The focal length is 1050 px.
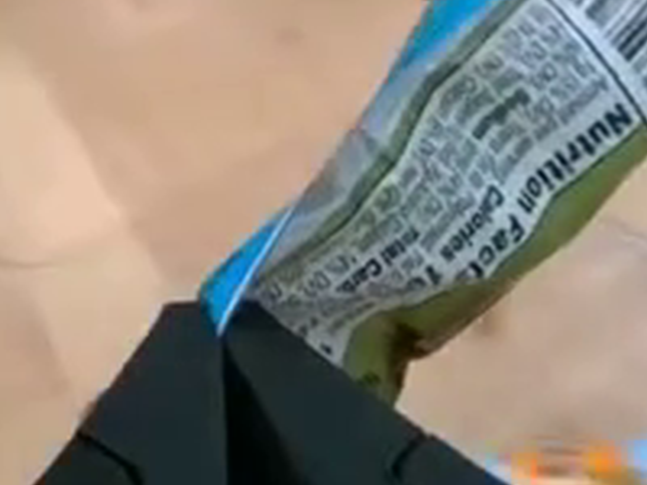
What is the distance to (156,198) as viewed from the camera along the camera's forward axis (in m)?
0.403

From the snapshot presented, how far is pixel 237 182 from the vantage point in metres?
0.406

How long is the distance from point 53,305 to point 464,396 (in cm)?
14.4

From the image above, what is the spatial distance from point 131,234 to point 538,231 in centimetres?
29.6

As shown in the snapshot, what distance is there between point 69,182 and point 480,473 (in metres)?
0.362

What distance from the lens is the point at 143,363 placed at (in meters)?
0.088

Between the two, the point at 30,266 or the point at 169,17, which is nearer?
the point at 30,266

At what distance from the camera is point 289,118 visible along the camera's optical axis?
1.402 feet

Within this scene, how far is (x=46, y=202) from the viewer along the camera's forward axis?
0.408 m

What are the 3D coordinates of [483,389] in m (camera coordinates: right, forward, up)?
(0.045, 0.333, -0.043)

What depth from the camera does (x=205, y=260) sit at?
0.380 metres

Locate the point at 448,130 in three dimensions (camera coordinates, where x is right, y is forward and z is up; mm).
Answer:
(12, 107, 11)

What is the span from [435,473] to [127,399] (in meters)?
0.024

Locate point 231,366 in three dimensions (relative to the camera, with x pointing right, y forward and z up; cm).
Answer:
(-0.8, 9.0, -1.0)

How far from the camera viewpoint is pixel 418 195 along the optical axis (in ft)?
0.354

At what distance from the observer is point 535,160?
10.8 centimetres

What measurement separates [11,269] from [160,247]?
58 mm

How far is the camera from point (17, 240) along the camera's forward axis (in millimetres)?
395
